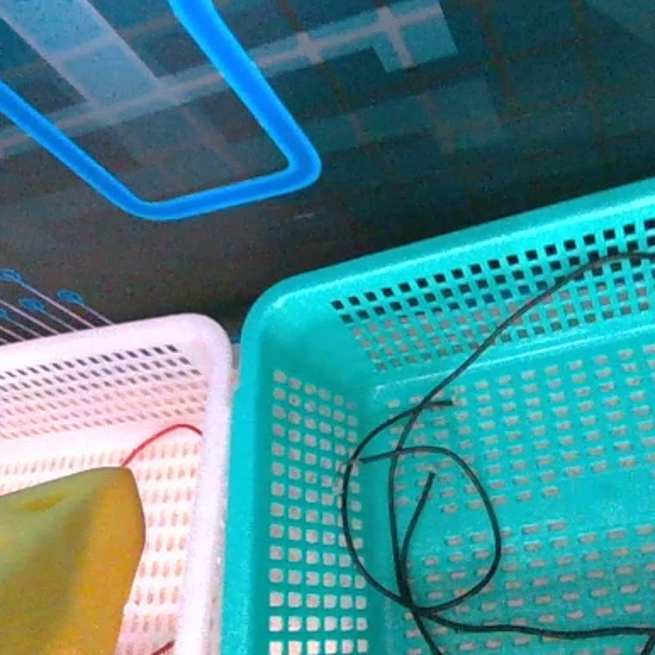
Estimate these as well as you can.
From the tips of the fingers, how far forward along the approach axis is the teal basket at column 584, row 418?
~9.5 inches
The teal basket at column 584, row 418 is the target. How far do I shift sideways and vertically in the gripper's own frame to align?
4.2 inches to the right, 7.4 inches down
